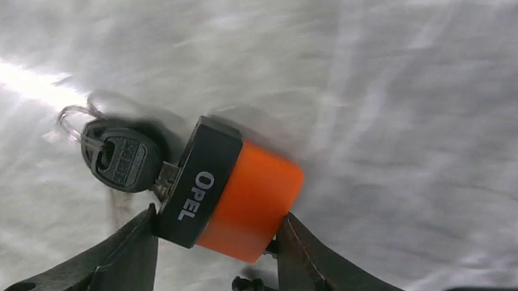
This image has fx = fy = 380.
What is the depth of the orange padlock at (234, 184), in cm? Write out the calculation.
Actual span ≈ 4.4 cm
Edges: (205, 247), (254, 144)
Span in the image = √((254 − 205)² + (247 − 144)²) = 114 px
Distance = focal length × actual span ÷ span in the image = 380 × 4.4 ÷ 114 = 14.7 cm
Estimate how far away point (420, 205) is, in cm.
14.9
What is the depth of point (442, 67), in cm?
12.6
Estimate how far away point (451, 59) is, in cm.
12.5
